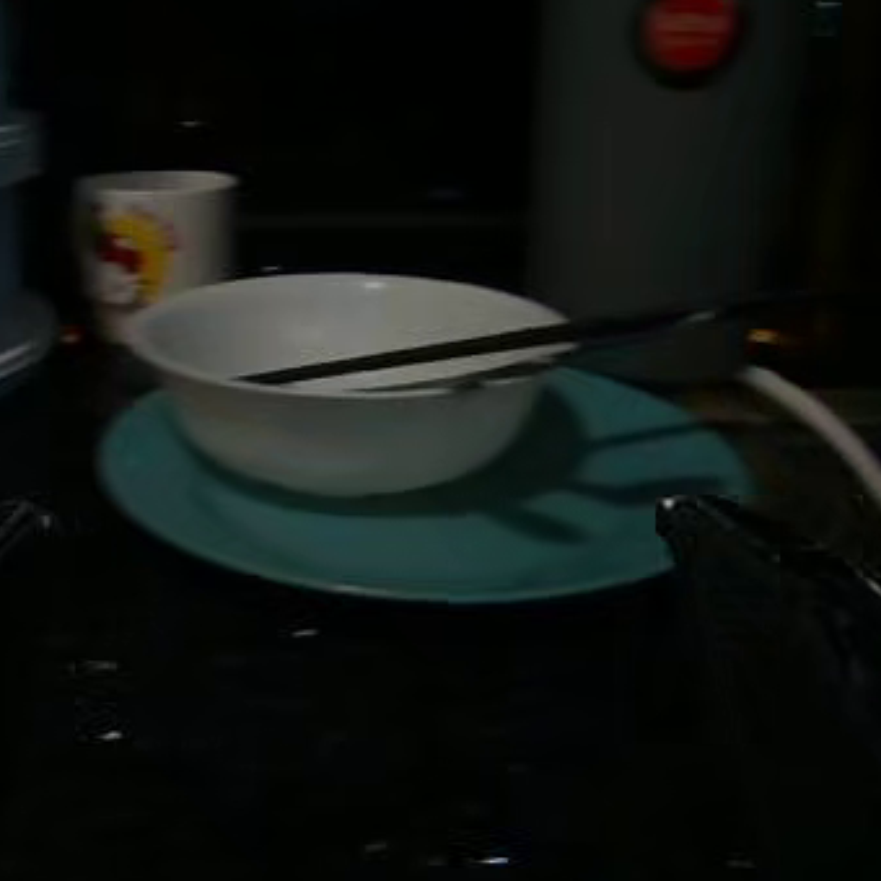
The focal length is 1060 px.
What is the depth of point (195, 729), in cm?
25.6
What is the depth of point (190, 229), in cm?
52.0
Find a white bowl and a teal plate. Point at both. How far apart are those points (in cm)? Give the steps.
White bowl: at (325, 436), depth ≈ 32.4 cm
Teal plate: at (555, 519), depth ≈ 34.5 cm
Difference in the image plane ≈ 8.1 cm
Depth difference = 34.5 − 32.4 = 2.1 cm
Straight-line distance = √(difference in the image plane² + depth difference²) = √(8.1² + 2.1²) = 8.4 cm
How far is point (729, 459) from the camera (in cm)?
36.0
